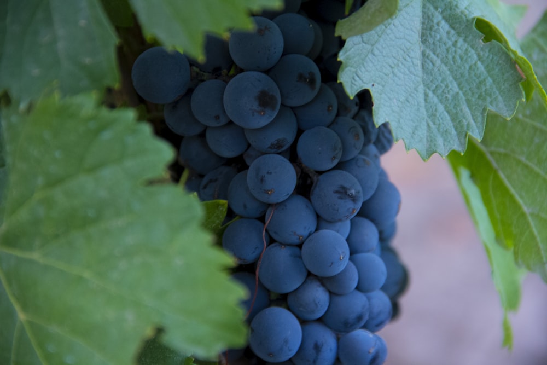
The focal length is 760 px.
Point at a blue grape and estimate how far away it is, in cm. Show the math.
Location: (161, 75)
Edges: (131, 74), (190, 75)
Span in the image = √((190 - 131)² + (75 - 74)²) = 59 px
True span ≈ 1.4 cm
Depth = focal length × true span / span in the image = 760 × 1.4 / 59 = 18.0 cm
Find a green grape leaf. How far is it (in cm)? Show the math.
Location: (493, 251)
Edges: (460, 166), (511, 346)
Span in the image = √((511 - 460)² + (346 - 166)²) = 187 px
True span ≈ 6.0 cm
Depth = focal length × true span / span in the image = 760 × 6.0 / 187 = 24.4 cm
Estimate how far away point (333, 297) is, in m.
0.199
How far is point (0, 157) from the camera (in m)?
0.174
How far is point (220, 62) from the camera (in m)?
0.192
